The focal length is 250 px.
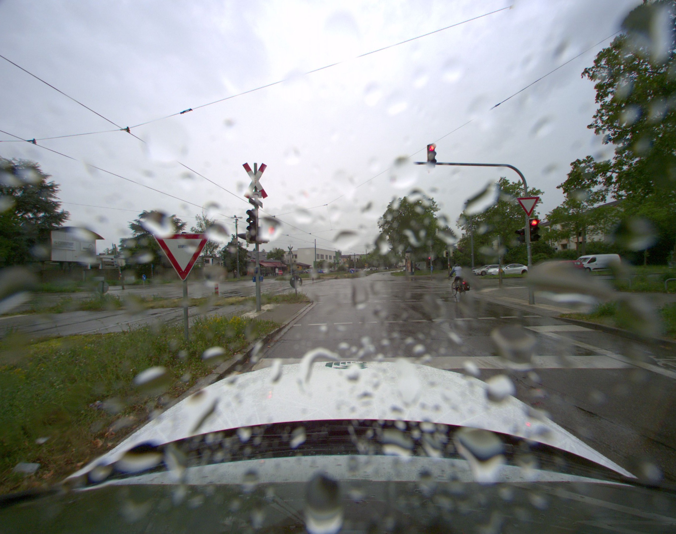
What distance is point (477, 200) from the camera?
10.1 m

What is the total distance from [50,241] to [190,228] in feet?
61.5

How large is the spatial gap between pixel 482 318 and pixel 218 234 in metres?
52.7

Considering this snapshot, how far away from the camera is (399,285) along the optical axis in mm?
19077

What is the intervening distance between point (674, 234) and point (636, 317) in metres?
69.0

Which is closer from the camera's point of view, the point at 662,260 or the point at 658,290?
the point at 658,290

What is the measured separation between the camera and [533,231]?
38.4m

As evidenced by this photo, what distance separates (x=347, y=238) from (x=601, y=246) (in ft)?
183

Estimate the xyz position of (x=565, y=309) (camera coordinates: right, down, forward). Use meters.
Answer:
(7.07, 1.37, 8.04)

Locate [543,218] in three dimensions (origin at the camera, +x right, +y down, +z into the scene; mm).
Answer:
(32013, -7445, 40432)

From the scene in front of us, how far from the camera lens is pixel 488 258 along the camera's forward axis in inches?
1992

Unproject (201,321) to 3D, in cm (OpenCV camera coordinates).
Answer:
(-345, 134, 618)

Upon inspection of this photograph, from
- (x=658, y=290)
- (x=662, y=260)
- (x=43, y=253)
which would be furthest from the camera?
(x=662, y=260)

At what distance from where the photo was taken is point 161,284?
32.4 m

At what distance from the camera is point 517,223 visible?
36561 millimetres

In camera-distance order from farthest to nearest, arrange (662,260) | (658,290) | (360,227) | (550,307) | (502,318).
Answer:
(662,260), (360,227), (658,290), (550,307), (502,318)

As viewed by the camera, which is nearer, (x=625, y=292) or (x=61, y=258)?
(x=625, y=292)

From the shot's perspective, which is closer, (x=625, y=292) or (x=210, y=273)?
(x=625, y=292)

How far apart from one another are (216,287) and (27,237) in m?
40.2

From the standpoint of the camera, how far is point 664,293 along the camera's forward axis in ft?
30.8

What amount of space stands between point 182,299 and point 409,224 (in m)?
43.9

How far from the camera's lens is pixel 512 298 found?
10.6 metres

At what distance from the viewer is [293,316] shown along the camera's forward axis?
777cm
